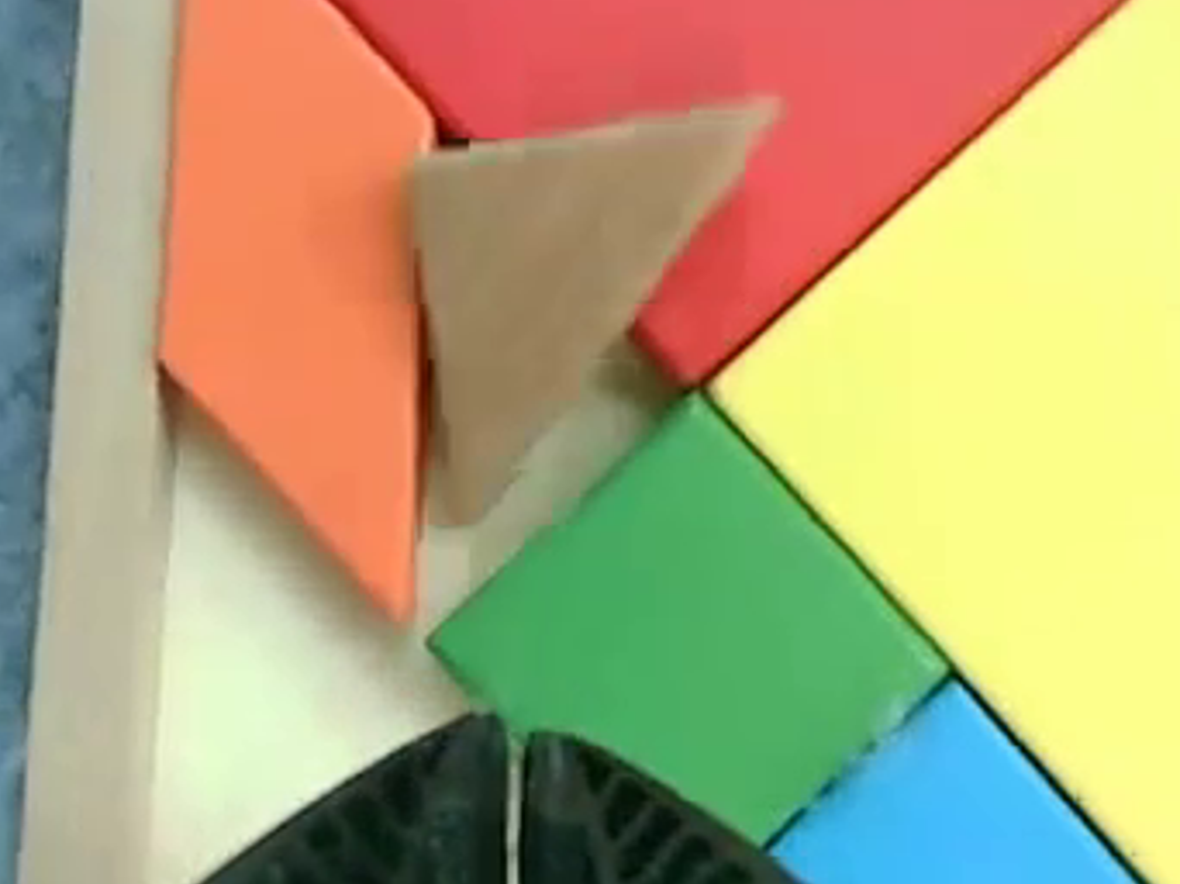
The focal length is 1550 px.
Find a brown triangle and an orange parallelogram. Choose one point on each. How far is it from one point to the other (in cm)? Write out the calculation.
Brown triangle: at (550, 260), depth ≈ 14.3 cm
Orange parallelogram: at (288, 229), depth ≈ 15.0 cm
Difference in the image plane ≈ 2.6 cm
Depth difference = 15.0 - 14.3 = 0.7 cm
Straight-line distance = √(difference in the image plane² + depth difference²) = √(2.6² + 0.7²) = 2.7 cm
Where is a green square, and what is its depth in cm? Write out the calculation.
Position in the image: (688, 623)
Edges: (565, 519), (817, 793)
Apparent size = √((817 - 565)² + (793 - 519)²) = 372 px
Real size ≈ 3.5 cm
Distance from the camera = focal length × real size / apparent size = 1550 × 3.5 / 372 = 14.6 cm
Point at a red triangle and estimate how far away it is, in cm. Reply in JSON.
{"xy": [688, 5], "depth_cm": 15.1}
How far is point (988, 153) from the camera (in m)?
0.15
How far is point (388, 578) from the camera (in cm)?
14.8
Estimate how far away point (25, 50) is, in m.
0.16
